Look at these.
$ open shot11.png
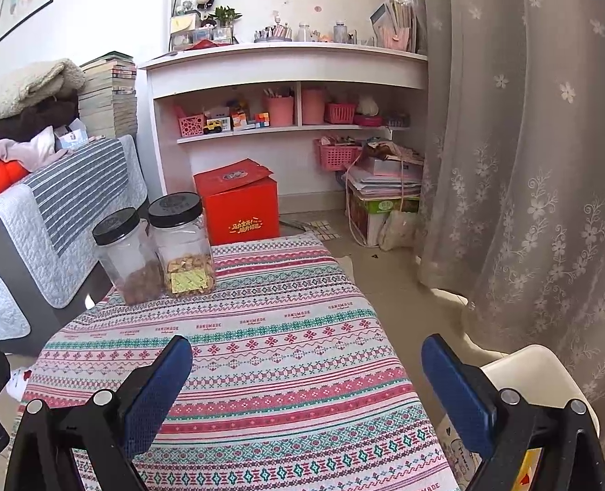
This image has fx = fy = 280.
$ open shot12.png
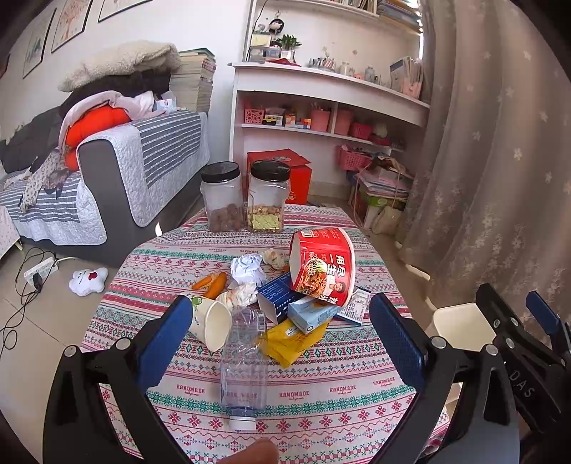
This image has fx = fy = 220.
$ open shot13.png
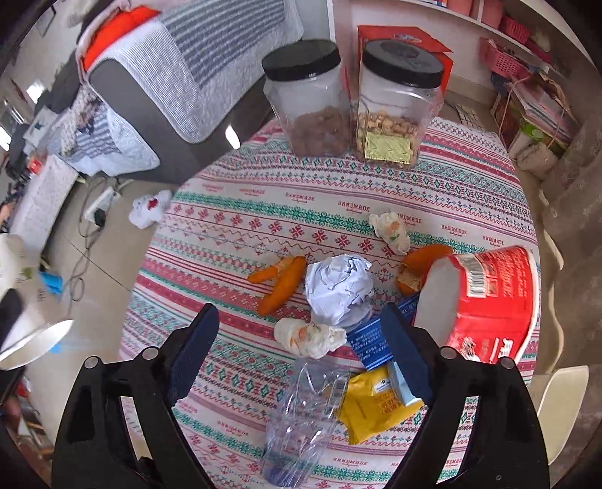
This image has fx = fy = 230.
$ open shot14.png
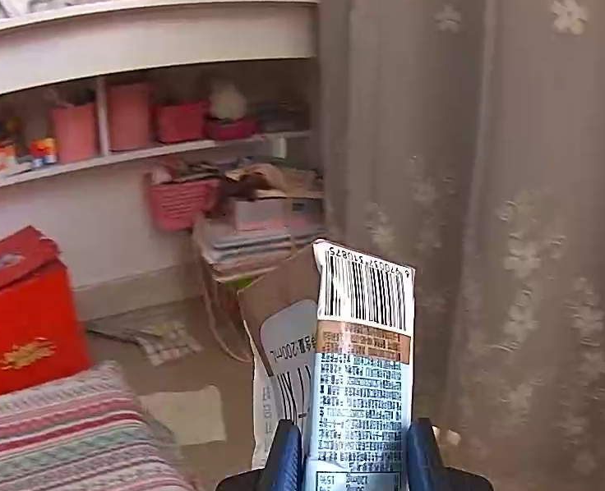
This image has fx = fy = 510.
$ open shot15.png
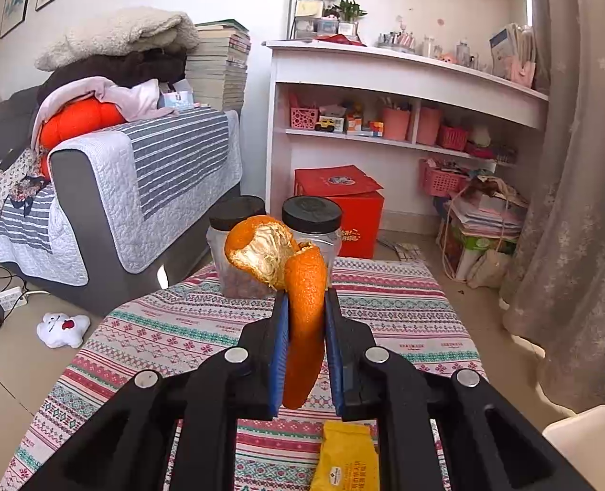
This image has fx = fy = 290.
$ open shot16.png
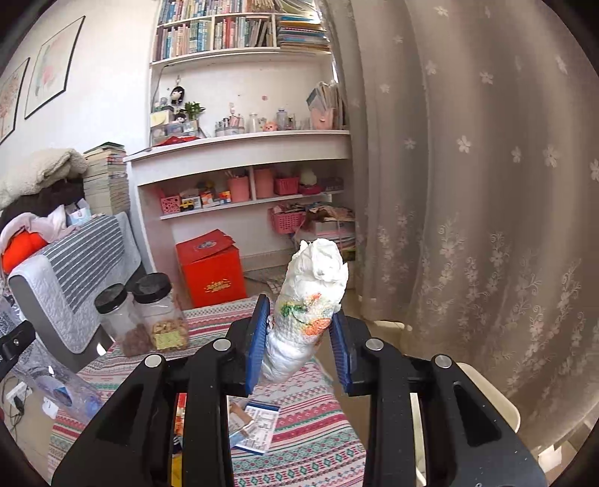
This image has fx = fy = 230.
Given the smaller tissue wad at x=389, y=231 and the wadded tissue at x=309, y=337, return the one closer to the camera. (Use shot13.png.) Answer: The wadded tissue
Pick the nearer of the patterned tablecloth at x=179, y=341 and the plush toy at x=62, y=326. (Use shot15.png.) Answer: The patterned tablecloth
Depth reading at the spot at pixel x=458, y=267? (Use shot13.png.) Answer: 0.124 metres
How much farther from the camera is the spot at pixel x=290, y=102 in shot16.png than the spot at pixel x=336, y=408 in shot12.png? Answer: 0.968 metres
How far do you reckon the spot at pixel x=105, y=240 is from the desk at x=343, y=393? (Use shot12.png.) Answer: 0.846 metres
